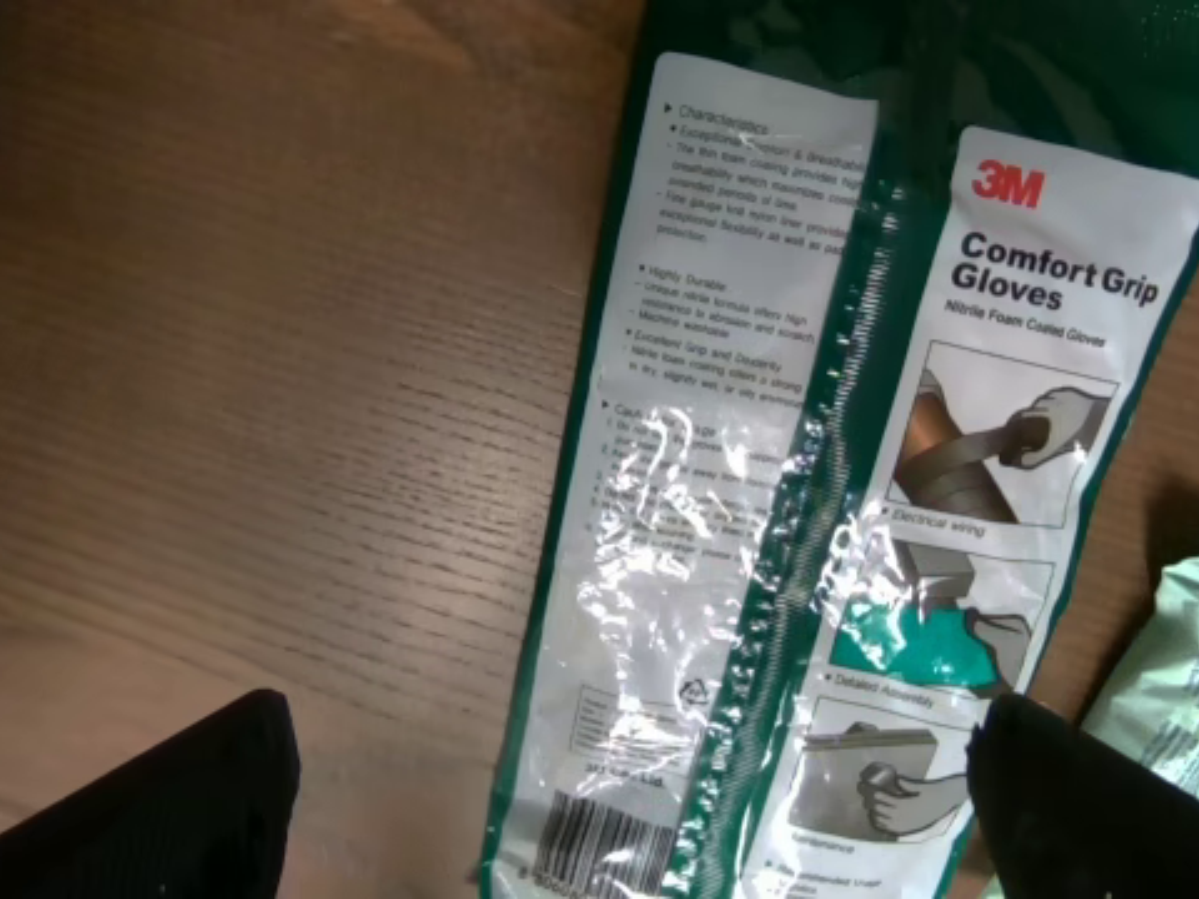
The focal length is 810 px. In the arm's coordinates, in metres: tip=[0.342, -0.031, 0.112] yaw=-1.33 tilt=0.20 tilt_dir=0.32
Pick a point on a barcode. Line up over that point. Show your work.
Barcode: pixel (603, 857)
Going straight down, the gripper lands at: (632, 476)
Error right in the image ≈ -0.006 m
Error up in the image ≈ -0.113 m
Image right, in the arm's axes = (cos(yaw), sin(yaw)) = (cos(-1.33), sin(-1.33)) = (0.238, -0.971)
Image up, in the arm's axes = (-sin(yaw), cos(yaw)) = (0.971, 0.238)
Move = error right · image right + error up · image up = -0.006 · (0.238, -0.971) + (-0.113) · (0.971, 0.238) = (-0.111, -0.021) m
Target = tip + move = (0.342, -0.031) + (-0.111, -0.021) = (0.231, -0.052) m
Length of the move = √((-0.111)² + (-0.021)²) = 0.113 m
Lined up to begin with (within 0.02 m)? 0.113 ≥ 0.02, so no
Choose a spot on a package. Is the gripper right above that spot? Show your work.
Package: pixel (925, 178)
Going straight down, the gripper lands at: (632, 476)
Error right in the image ≈ 0.064 m
Error up in the image ≈ 0.071 m
Image right, in the arm's axes = (cos(yaw), sin(yaw)) = (cos(-1.33), sin(-1.33)) = (0.238, -0.971)
Image up, in the arm's axes = (-sin(yaw), cos(yaw)) = (0.971, 0.238)
Move = error right · image right + error up · image up = 0.064 · (0.238, -0.971) + 0.071 · (0.971, 0.238) = (0.084, -0.045) m
Target = tip + move = (0.342, -0.031) + (0.084, -0.045) = (0.426, -0.076) m
Length of the move = √(0.084² + (-0.045)²) = 0.095 m
Lined up (within 0.02 m)? 0.095 ≥ 0.02, so no
